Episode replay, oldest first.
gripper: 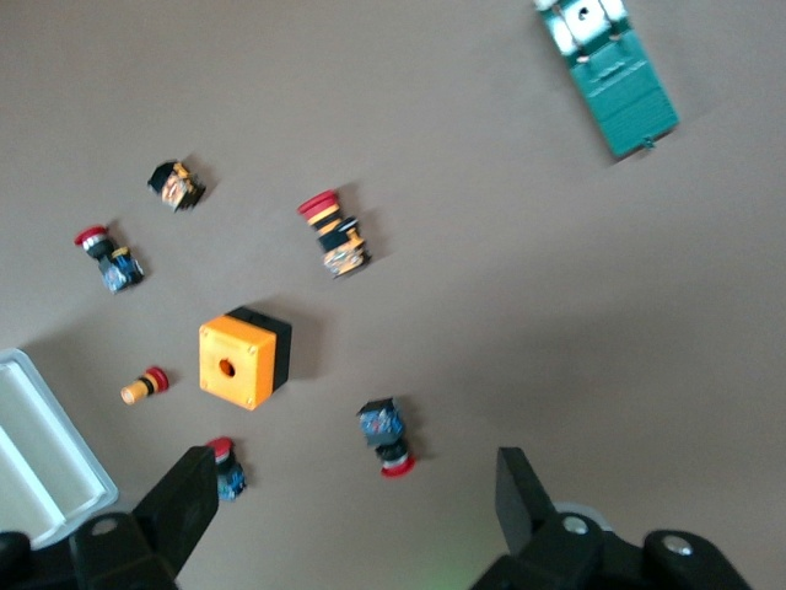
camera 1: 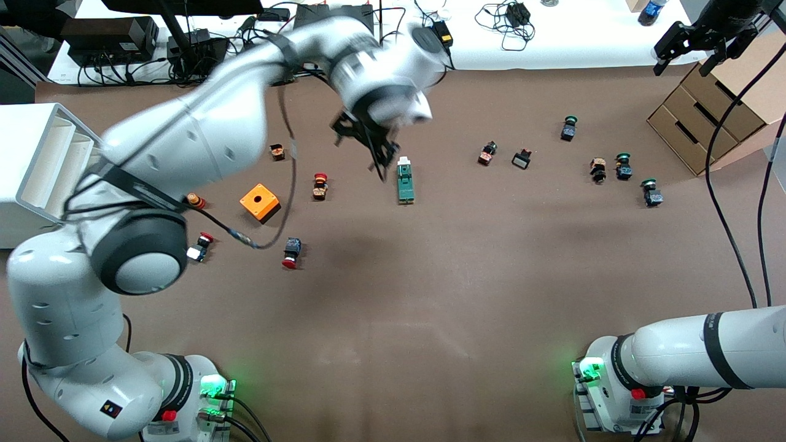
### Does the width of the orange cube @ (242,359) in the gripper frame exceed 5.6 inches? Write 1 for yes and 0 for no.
0

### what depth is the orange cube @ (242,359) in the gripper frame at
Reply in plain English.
As far as I can tell, the orange cube @ (242,359) in the gripper frame is 18.7 inches from the camera.

